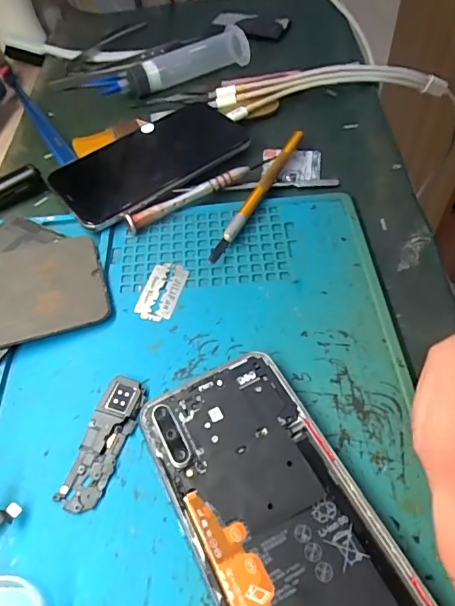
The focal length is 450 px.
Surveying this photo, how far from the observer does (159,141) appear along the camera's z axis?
33.3 cm

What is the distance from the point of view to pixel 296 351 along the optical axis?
0.238 meters

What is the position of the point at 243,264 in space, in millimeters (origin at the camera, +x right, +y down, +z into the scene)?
(10, -24, 276)

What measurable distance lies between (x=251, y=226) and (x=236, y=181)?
0.040 m

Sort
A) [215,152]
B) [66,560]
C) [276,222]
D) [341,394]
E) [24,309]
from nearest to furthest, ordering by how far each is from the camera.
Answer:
[66,560], [341,394], [24,309], [276,222], [215,152]

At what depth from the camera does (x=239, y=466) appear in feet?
0.649

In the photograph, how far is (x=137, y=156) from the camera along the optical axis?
0.325 m

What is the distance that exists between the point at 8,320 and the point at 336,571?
0.660ft

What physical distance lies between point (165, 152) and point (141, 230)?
7.2 cm

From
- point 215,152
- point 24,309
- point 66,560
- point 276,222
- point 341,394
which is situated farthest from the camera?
point 215,152

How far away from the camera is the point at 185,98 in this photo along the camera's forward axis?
39.0 cm

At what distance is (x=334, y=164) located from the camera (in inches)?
12.71

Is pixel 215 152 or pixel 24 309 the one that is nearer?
pixel 24 309

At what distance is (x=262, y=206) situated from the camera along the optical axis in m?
0.303

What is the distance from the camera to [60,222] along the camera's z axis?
30.2 cm

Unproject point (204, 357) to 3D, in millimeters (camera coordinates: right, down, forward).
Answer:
(-12, 29, 240)

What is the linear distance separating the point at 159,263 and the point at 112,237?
0.133ft

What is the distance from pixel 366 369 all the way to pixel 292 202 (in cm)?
12.6

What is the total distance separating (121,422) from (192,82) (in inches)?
12.31

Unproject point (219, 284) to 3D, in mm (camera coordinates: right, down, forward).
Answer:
(-5, -11, 269)

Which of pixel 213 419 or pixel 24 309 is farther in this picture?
pixel 24 309

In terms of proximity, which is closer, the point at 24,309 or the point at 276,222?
the point at 24,309

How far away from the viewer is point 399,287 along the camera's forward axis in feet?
0.860
